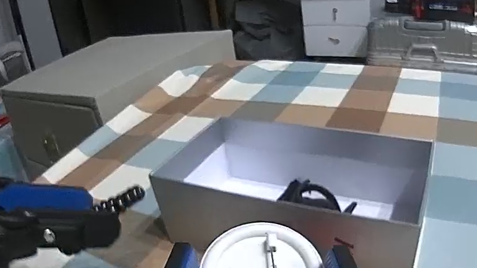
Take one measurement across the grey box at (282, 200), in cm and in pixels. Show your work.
True size ≈ 19.7 cm
Opposite edges: (150, 178), (420, 223)
Size in pixels = √((420 - 150)² + (223 - 178)²) = 274 px
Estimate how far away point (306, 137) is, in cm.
30.0
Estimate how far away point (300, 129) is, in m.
0.299
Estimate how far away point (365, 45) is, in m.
1.708
